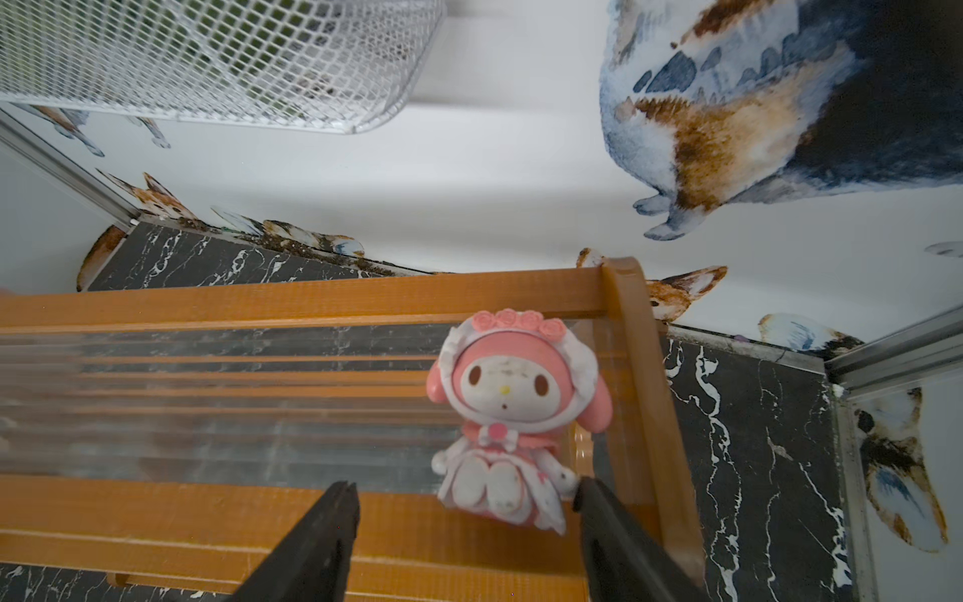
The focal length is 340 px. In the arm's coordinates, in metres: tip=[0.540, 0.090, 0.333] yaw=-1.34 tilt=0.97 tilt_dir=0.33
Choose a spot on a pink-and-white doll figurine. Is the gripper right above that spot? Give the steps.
Pink-and-white doll figurine: pixel (512, 412)
Going straight down, the gripper lands at: (469, 497)
Error right in the image ≈ 0.013 m
Error up in the image ≈ 0.021 m
Image right, in the arm's axes = (cos(yaw), sin(yaw)) = (cos(-1.34), sin(-1.34)) = (0.229, -0.973)
Image up, in the arm's axes = (-sin(yaw), cos(yaw)) = (0.973, 0.229)
Move = error right * image right + error up * image up = 0.013 * (0.229, -0.973) + 0.021 * (0.973, 0.229) = (0.023, -0.008) m
Goal = tip + move = (0.540, 0.090) + (0.023, -0.008) = (0.563, 0.082) m
Distance to move = sqrt(0.023^2 + (-0.008)^2) = 0.024 m
Lined up (within 0.02 m)? 0.024 >= 0.02, so no
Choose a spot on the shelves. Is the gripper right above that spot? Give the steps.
Shelves: pixel (312, 299)
Going straight down, the gripper lands at: (469, 497)
Error right in the image ≈ -0.080 m
Error up in the image ≈ 0.077 m
Image right, in the arm's axes = (cos(yaw), sin(yaw)) = (cos(-1.34), sin(-1.34)) = (0.229, -0.973)
Image up, in the arm's axes = (-sin(yaw), cos(yaw)) = (0.973, 0.229)
Move = error right * image right + error up * image up = -0.080 * (0.229, -0.973) + 0.077 * (0.973, 0.229) = (0.057, 0.095) m
Goal = tip + move = (0.540, 0.090) + (0.057, 0.095) = (0.597, 0.185) m
Distance to move = sqrt(0.057^2 + 0.095^2) = 0.111 m
Lined up (within 0.02 m)? 0.111 >= 0.02, so no
